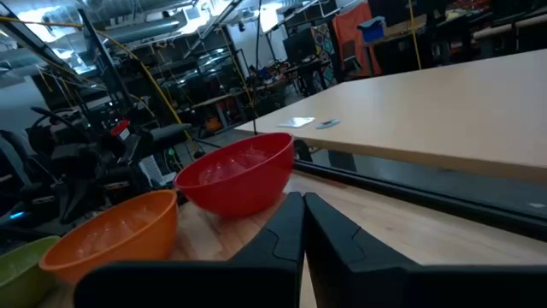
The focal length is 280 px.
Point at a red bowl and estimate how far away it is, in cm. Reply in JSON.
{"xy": [232, 182], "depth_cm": 44.5}
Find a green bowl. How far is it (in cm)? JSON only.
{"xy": [27, 282], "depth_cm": 46.1}
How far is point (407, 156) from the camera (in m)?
0.52
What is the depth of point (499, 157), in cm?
39.2
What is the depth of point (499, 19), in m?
2.28
